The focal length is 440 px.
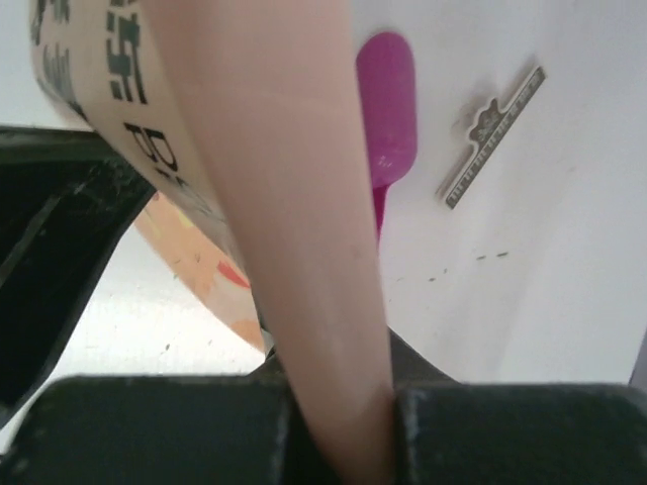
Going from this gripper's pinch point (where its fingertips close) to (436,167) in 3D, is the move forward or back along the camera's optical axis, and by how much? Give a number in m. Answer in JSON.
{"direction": "forward", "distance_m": 0.226}

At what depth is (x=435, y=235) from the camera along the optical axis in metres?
0.390

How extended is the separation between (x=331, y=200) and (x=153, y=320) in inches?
13.05

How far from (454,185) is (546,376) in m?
0.248

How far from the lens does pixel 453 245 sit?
0.396m

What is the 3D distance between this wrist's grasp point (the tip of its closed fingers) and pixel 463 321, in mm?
303

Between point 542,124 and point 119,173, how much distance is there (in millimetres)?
381

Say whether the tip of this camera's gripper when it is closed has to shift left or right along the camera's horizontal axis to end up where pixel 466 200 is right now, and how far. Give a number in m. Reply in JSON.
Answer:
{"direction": "right", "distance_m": 0.122}

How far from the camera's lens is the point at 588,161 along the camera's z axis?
41.1 centimetres

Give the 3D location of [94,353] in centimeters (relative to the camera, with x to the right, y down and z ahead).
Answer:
(-17.5, 8.5, 34.4)

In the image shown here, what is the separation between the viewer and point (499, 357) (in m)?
0.437

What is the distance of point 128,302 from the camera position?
341 millimetres

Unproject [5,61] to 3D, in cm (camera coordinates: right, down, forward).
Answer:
(-20.3, -11.7, 29.1)

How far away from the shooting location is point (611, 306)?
0.459m

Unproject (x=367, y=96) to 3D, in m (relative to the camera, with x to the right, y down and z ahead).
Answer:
(0.034, -0.112, 0.332)

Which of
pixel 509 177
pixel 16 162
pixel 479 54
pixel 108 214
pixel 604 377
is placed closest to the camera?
pixel 16 162

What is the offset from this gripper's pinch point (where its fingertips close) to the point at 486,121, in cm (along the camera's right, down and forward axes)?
(13.3, -12.1, 21.8)

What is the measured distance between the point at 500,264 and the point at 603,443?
41.2 cm

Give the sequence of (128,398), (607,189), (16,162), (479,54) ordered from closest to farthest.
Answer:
(128,398) → (16,162) → (479,54) → (607,189)

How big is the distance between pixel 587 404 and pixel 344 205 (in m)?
0.033

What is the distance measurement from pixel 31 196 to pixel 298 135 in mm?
90

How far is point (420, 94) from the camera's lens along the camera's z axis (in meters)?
0.358

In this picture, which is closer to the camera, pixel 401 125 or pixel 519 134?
pixel 401 125

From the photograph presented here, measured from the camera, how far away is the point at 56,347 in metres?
0.122

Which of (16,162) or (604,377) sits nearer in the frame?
(16,162)

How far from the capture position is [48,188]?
0.365 ft

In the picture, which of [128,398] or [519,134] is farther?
[519,134]
